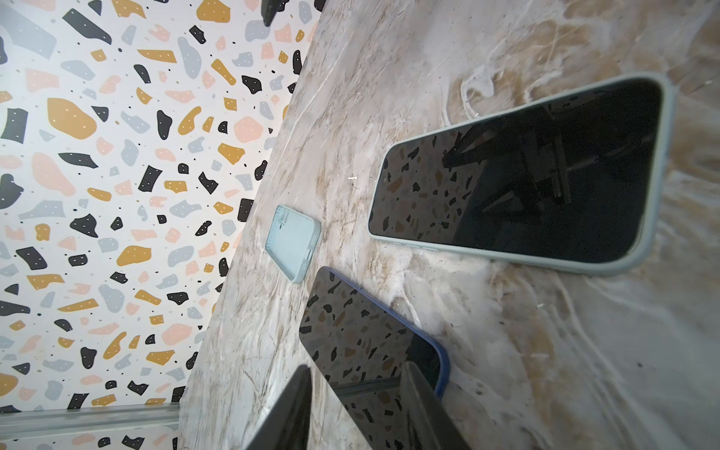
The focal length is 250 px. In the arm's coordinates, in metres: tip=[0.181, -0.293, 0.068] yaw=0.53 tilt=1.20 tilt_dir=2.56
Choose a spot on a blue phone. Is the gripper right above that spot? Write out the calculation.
Blue phone: pixel (358, 339)
Spot straight below the gripper: (442, 380)
Offset right in the image ~ -0.061 m
Offset up in the image ~ 0.024 m
Image right, in the arm's axes = (cos(yaw), sin(yaw)) = (cos(0.53), sin(0.53)) = (0.863, 0.506)
Image up, in the arm's axes = (-sin(yaw), cos(yaw)) = (-0.506, 0.863)
Move = offset right * image right + offset up * image up = -0.061 * (0.863, 0.506) + 0.024 * (-0.506, 0.863) = (-0.065, -0.010) m
Target = tip + move = (0.181, -0.293) + (-0.065, -0.010) = (0.116, -0.303) m
Distance to move = sqrt((-0.065)**2 + (-0.010)**2) = 0.066 m
Lined up (within 0.02 m)? 0.066 >= 0.02, so no
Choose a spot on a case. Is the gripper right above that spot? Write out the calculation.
Case: pixel (293, 235)
Spot straight below the gripper: (442, 380)
Offset right in the image ~ -0.186 m
Offset up in the image ~ 0.159 m
Image right, in the arm's axes = (cos(yaw), sin(yaw)) = (cos(0.53), sin(0.53)) = (0.863, 0.506)
Image up, in the arm's axes = (-sin(yaw), cos(yaw)) = (-0.506, 0.863)
Move = offset right * image right + offset up * image up = -0.186 * (0.863, 0.506) + 0.159 * (-0.506, 0.863) = (-0.241, 0.043) m
Target = tip + move = (0.181, -0.293) + (-0.241, 0.043) = (-0.060, -0.250) m
Distance to move = sqrt((-0.241)**2 + 0.043**2) = 0.245 m
Lined up (within 0.02 m)? 0.245 >= 0.02, so no
